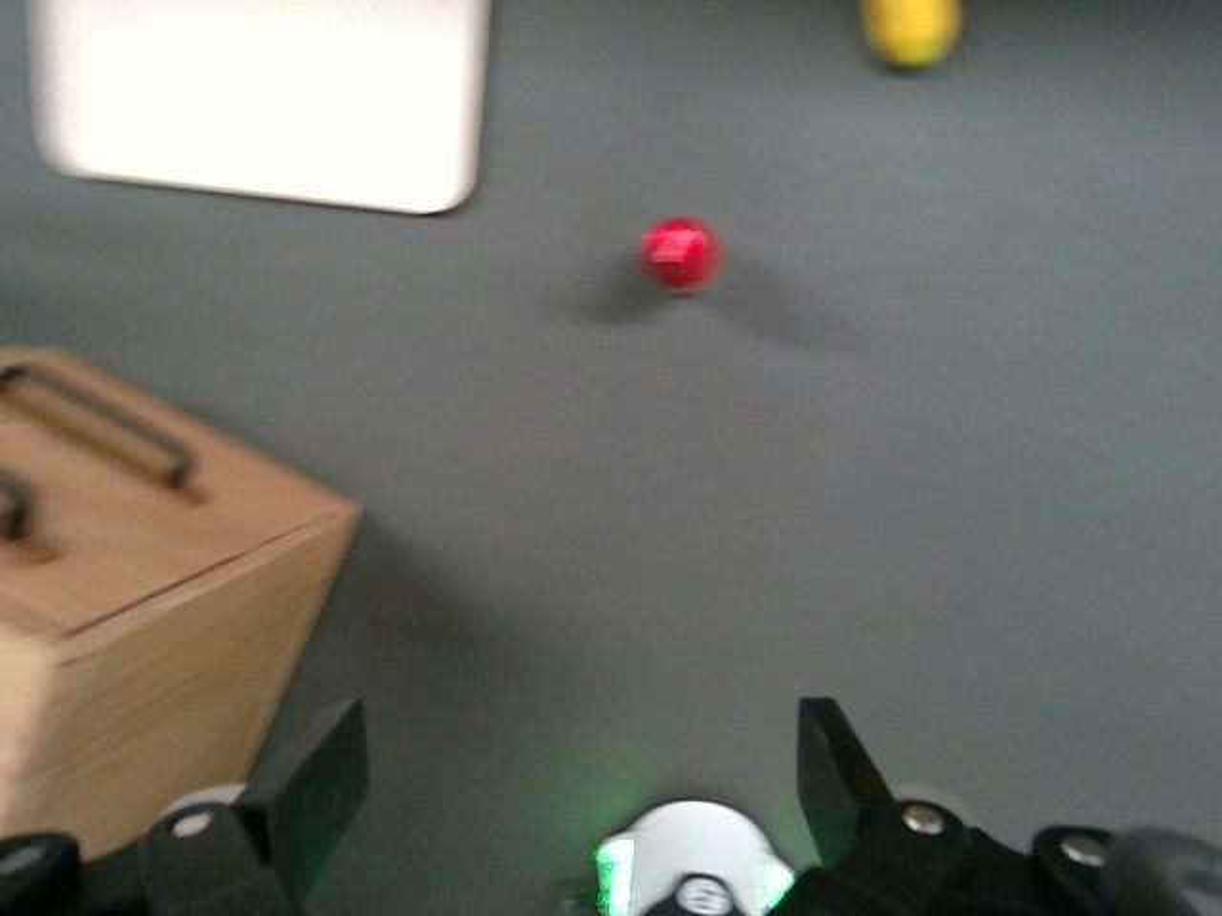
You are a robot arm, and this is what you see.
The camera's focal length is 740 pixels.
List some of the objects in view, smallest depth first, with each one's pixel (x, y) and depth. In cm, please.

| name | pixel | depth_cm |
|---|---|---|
| wooden box | [165, 581] | 46.5 |
| red ball | [684, 254] | 57.1 |
| white tray | [369, 104] | 62.4 |

